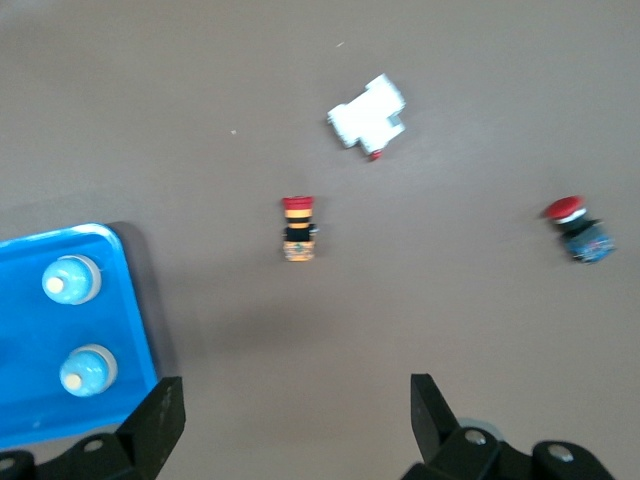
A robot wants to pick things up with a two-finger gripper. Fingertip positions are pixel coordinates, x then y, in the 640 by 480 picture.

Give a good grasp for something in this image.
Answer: [[65, 249], [87, 309]]

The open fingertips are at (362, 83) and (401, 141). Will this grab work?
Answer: Yes

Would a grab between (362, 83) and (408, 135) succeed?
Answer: Yes

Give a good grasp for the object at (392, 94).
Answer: [[331, 106], [399, 137]]

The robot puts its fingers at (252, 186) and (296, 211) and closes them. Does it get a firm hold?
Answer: No

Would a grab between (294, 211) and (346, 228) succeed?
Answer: No

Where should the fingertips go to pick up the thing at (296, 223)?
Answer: [[278, 228], [324, 227]]

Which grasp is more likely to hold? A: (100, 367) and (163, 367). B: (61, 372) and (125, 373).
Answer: B

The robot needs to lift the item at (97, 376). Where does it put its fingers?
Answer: [[73, 342], [112, 394]]

